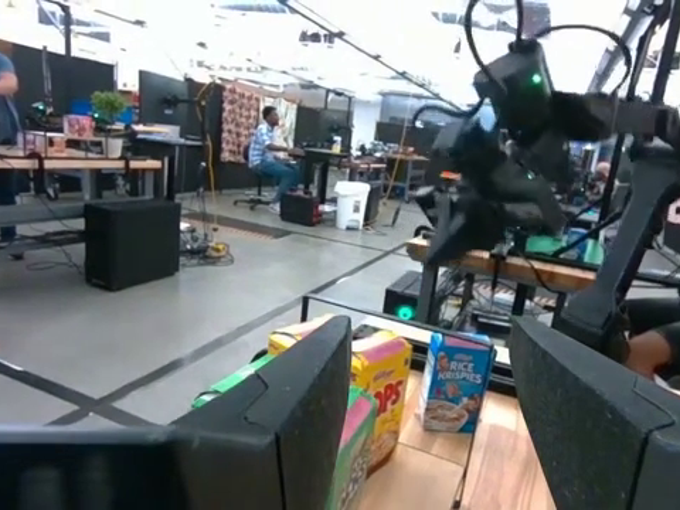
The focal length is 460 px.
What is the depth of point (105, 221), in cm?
302.9
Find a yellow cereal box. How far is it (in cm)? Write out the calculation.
Pixel: (381, 352)
Endpoints: (374, 469), (383, 332)
Apparent span = √((383 − 374)² + (469 − 332)²) = 137 px
Real span ≈ 13.1 cm
Distance = focal length × real span ÷ apparent span = 460 × 13.1 ÷ 137 = 44.0 cm
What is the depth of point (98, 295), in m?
3.030
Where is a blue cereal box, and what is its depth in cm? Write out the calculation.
Pixel: (459, 359)
Endpoints: (424, 377), (484, 387)
Apparent span = √((484 − 424)² + (387 − 377)²) = 61 px
Real span ≈ 7.6 cm
Distance = focal length × real span ÷ apparent span = 460 × 7.6 ÷ 61 = 57.3 cm
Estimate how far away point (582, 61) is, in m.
4.483
